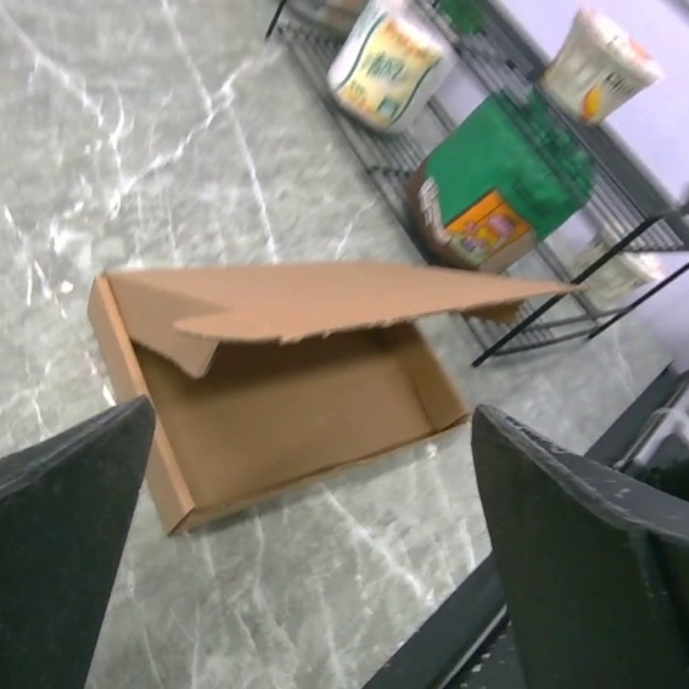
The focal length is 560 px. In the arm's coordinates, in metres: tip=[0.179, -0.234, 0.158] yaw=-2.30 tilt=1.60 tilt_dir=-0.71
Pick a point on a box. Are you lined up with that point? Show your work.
Box: pixel (284, 373)
Where the gripper would land, going straight down: (156, 579)
Offset right in the image ~ 0.049 m
Offset up in the image ~ 0.133 m
Image right, in the arm's axes = (cos(yaw), sin(yaw)) = (cos(-2.30), sin(-2.30)) = (-0.666, -0.746)
Image up, in the arm's axes = (-sin(yaw), cos(yaw)) = (0.746, -0.666)
Move = offset right * image right + offset up * image up = 0.049 * (-0.666, -0.746) + 0.133 * (0.746, -0.666) = (0.067, -0.125) m
Goal = tip + move = (0.179, -0.234) + (0.067, -0.125) = (0.246, -0.359) m
Distance to move = sqrt(0.067**2 + (-0.125)**2) = 0.142 m
Lined up (within 0.02 m)? 0.142 >= 0.02, so no
